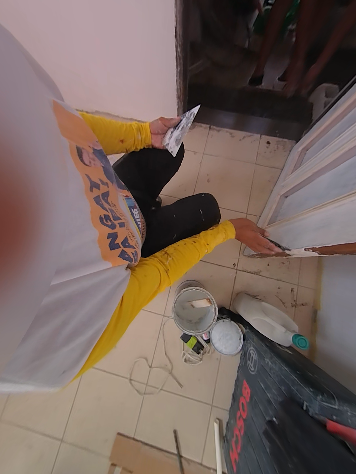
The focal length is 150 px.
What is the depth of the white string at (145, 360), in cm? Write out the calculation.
Edges: (171, 317), (140, 395)
True span ≈ 39.8 cm
Span in pixels = sqrt((171 - 140)^2 + (395 - 317)^2) = 84 px
Depth = focal length * true span / span in pixels = 150 * 39.8 / 84 = 71.1 cm
